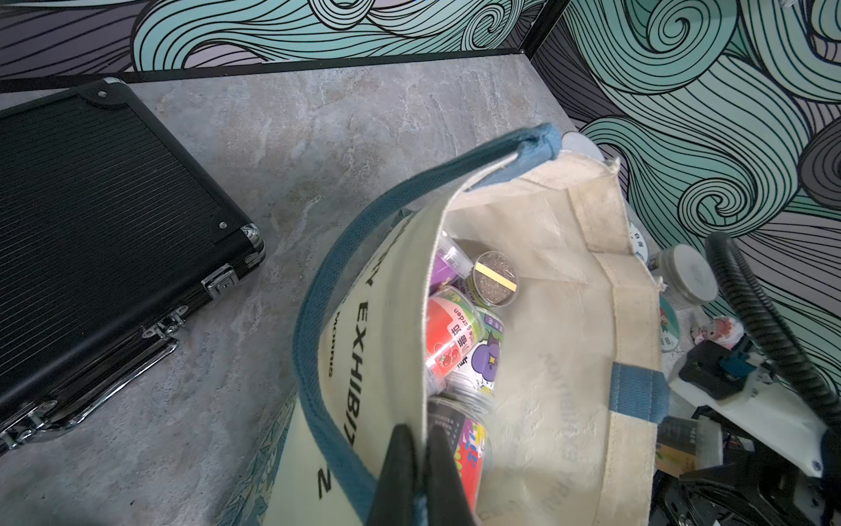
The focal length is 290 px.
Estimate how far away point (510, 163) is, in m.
0.15
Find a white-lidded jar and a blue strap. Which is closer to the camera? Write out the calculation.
White-lidded jar: at (684, 271), depth ≈ 41.6 cm
Blue strap: at (641, 391), depth ≈ 26.6 cm
Compare the depths: 26.6 < 41.6
Answer: blue strap
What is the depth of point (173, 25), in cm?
36.0
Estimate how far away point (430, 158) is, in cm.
47.0
